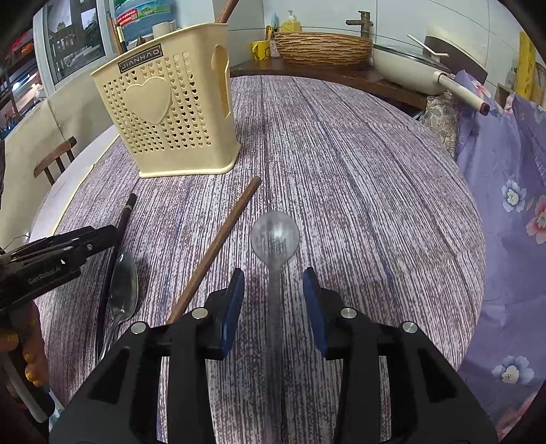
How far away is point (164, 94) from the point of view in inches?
5.60

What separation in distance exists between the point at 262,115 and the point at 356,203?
0.728 ft

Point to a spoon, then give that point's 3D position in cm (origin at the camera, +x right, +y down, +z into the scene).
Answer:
(274, 235), at (0.1, 1.1, 16.0)

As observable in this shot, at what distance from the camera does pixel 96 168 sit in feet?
0.89

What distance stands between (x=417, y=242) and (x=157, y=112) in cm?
26.2

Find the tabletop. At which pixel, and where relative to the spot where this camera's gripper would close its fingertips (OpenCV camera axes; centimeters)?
(358, 164), offset (9.3, -9.9, 8.4)

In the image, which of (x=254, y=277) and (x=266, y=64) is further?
(x=266, y=64)

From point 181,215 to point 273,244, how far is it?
9.2 cm

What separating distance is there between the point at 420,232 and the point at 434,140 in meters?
0.23

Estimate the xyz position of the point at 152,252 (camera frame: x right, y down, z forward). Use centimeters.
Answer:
(-10.5, 2.7, 15.8)

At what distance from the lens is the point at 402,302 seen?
0.12 metres

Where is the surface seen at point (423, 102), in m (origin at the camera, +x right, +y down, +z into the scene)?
(0.448, -0.352, 0.434)

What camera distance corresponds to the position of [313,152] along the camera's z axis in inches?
9.10

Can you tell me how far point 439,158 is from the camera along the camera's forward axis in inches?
8.83

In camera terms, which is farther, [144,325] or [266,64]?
[266,64]

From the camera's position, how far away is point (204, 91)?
0.475ft

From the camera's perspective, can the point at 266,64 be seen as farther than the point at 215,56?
Yes

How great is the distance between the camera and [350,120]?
0.29m

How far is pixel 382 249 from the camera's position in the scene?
0.484 feet
